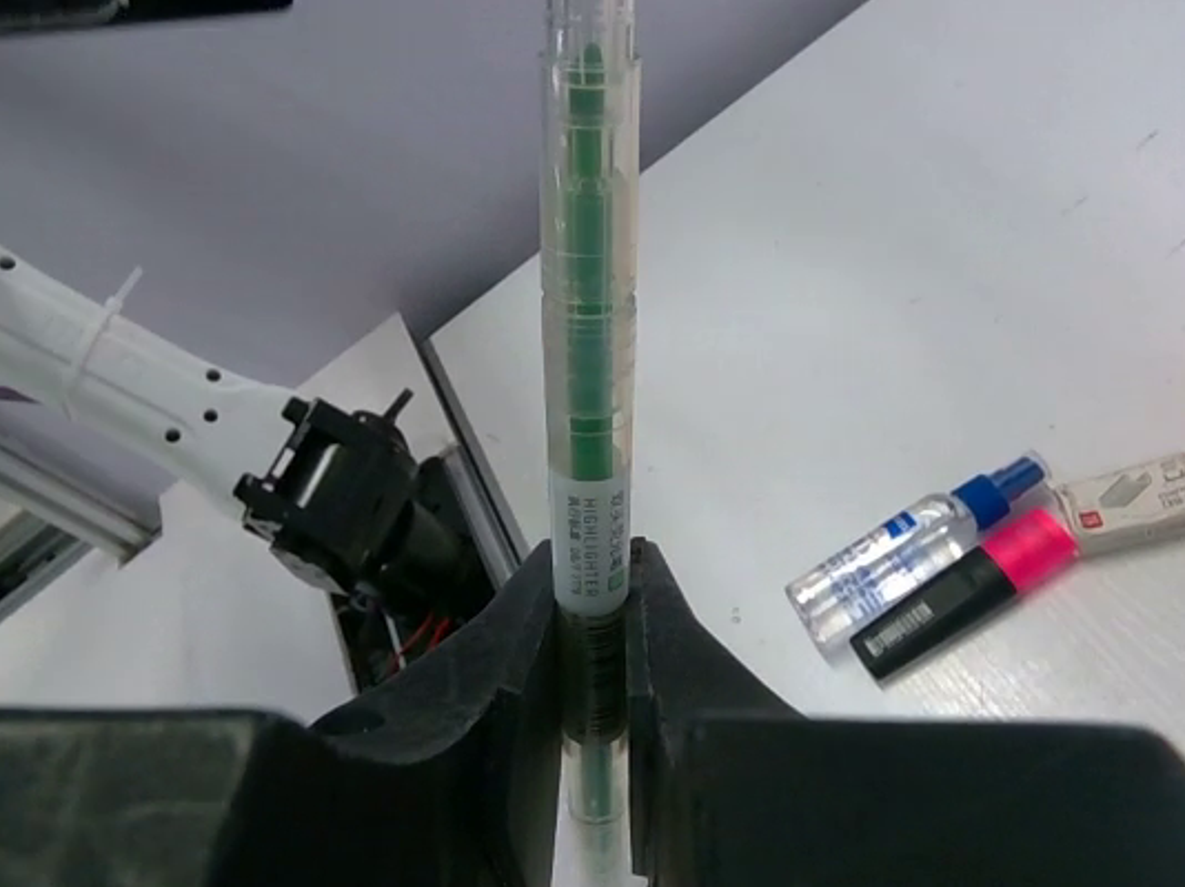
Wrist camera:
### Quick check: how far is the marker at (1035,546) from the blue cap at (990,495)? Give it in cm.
2.9 centimetres

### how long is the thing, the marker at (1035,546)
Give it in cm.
10.5 centimetres

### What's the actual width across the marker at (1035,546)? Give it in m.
0.026 metres

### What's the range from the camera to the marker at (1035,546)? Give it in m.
0.378 metres

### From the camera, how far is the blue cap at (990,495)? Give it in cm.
39.2 centimetres

